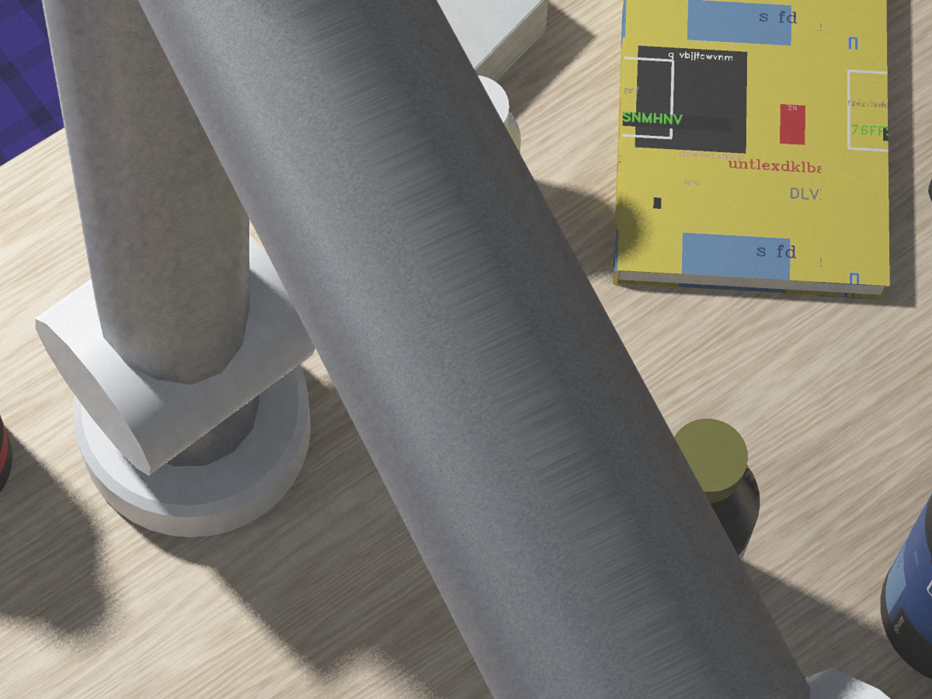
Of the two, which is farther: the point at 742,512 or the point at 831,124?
the point at 831,124

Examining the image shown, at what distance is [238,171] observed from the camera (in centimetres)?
55.9

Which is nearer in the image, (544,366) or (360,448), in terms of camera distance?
(544,366)

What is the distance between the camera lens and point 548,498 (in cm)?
51.8

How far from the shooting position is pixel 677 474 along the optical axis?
533 millimetres

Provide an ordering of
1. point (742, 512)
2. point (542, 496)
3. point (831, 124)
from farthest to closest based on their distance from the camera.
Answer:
point (831, 124) > point (742, 512) > point (542, 496)

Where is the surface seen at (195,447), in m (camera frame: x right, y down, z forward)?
(-0.115, 0.042, 1.086)

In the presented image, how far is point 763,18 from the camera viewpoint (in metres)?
1.222

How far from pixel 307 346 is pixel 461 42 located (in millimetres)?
212

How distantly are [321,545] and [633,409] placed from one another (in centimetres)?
61.1

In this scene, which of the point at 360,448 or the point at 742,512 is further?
the point at 360,448

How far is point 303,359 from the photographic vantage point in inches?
41.68

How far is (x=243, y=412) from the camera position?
3.567 feet

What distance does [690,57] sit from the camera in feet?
3.977

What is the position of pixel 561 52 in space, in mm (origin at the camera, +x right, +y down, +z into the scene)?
(46, -143, 1230)

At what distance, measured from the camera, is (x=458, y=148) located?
54.2 centimetres

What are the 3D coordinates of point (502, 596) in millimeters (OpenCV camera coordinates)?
(8, 50, 521)

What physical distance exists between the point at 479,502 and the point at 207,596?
614 mm

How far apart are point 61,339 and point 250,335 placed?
0.075m

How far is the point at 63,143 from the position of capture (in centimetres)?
120.6

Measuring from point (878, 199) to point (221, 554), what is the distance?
13.59 inches

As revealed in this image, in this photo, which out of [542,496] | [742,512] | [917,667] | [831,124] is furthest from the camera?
[831,124]

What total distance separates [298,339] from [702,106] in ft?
0.876
